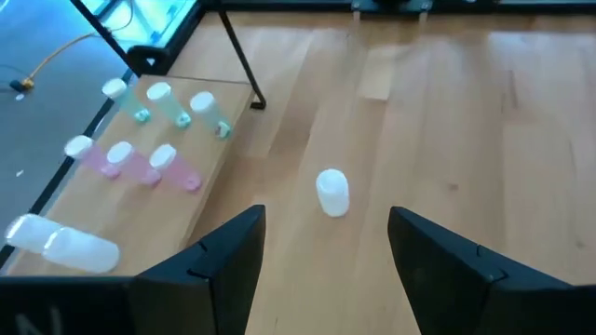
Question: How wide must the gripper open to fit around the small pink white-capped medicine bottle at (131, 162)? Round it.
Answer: I'd say 1 inch.

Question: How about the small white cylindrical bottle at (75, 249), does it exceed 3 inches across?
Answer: no

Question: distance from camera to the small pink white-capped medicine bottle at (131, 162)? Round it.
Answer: That's 13 inches.

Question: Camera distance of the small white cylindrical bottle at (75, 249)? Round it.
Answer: 11 inches from the camera.

